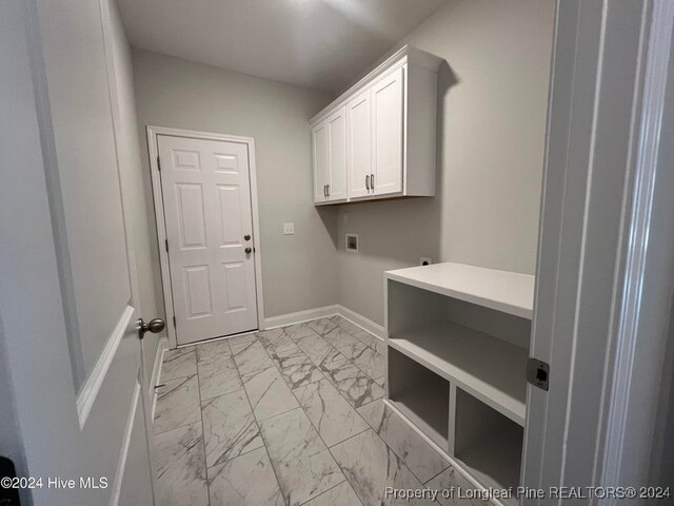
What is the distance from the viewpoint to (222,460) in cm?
139

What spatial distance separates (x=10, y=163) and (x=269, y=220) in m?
2.77

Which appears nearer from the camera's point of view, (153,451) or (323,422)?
(153,451)

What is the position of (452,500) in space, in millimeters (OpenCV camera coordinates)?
(504, 1080, 1171)

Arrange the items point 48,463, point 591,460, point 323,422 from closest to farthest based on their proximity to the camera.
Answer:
point 48,463 < point 591,460 < point 323,422

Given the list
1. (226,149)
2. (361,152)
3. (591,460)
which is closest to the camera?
(591,460)

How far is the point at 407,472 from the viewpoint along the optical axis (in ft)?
4.24

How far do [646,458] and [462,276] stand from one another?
1057mm

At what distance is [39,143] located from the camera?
0.30m

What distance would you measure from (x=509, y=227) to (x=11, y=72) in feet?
6.19

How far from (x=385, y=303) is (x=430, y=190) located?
91cm

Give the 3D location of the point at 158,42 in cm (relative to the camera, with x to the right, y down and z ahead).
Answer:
(-147, -173, 221)

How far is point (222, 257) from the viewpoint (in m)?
2.76

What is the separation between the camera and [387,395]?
178 cm

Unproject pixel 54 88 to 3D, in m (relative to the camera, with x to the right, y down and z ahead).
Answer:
(-0.40, -0.23, 0.37)

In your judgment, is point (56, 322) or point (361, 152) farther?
point (361, 152)

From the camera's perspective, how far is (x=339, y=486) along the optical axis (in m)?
1.24

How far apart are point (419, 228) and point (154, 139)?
244 cm

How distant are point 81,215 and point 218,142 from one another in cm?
250

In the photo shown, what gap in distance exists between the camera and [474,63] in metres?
1.68

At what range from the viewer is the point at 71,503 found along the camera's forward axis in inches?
12.1

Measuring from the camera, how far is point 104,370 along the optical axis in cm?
48

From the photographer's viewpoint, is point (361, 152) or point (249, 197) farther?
point (249, 197)
